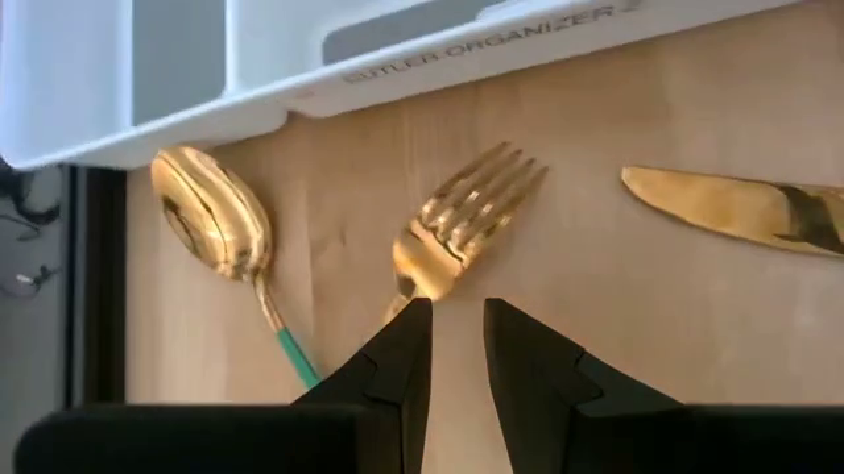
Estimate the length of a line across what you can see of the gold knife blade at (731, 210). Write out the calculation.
Actual span ≈ 1.8 cm
Edges: (729, 236), (735, 177)
Apparent span = √((735 - 729)² + (236 - 177)²) = 59 px
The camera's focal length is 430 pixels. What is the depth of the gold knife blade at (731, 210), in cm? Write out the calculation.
Distance from the camera = focal length · actual span / apparent span = 430 · 1.8 / 59 = 13.1 cm
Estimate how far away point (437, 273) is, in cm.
14.0
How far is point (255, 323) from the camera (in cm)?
18.7
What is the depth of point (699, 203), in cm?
13.2
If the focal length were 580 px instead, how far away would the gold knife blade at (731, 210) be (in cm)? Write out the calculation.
Distance from the camera = focal length · actual span / apparent span = 580 · 1.8 / 59 = 17.7 cm
